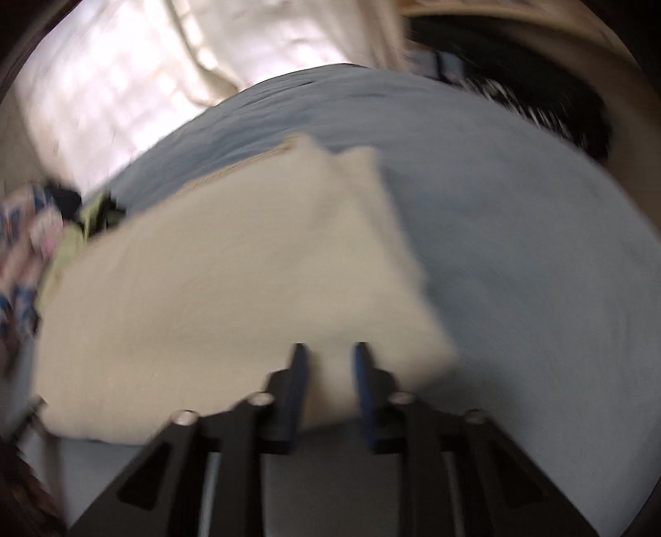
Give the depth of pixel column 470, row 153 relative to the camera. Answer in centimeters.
The camera is 21.2 centimetres from pixel column 470, row 153.
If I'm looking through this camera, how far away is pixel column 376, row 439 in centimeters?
I'd estimate 6.1 centimetres.
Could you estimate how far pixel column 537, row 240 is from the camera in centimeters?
13.8 centimetres, roughly.
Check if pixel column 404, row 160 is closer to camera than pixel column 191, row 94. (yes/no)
yes
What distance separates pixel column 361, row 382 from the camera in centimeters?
8.7 centimetres, roughly.
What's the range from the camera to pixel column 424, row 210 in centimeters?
About 18.2 centimetres from the camera.
